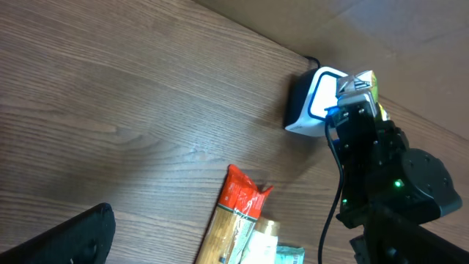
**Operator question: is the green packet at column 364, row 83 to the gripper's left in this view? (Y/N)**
N

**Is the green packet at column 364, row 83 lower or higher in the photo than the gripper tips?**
higher

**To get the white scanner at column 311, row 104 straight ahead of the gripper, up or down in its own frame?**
down

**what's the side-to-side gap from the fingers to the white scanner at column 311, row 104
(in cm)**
right 13.7 centimeters

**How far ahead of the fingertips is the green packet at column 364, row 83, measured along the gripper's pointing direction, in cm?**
roughly 26.6 centimeters

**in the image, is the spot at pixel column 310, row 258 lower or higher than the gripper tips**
lower

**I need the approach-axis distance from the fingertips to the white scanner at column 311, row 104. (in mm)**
roughly 336 millimeters

